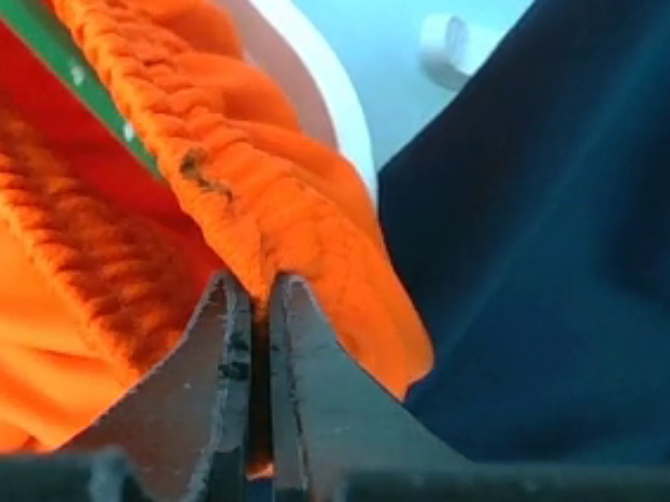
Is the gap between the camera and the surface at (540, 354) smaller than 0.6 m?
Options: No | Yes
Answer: Yes
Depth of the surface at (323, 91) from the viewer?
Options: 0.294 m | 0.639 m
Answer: 0.294 m
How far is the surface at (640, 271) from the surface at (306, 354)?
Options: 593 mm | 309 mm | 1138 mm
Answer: 309 mm
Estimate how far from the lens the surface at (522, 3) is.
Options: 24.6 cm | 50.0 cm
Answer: 50.0 cm
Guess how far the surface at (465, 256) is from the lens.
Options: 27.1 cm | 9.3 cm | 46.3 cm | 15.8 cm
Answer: 27.1 cm
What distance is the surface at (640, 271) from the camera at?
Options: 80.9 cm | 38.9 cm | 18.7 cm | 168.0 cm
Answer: 38.9 cm
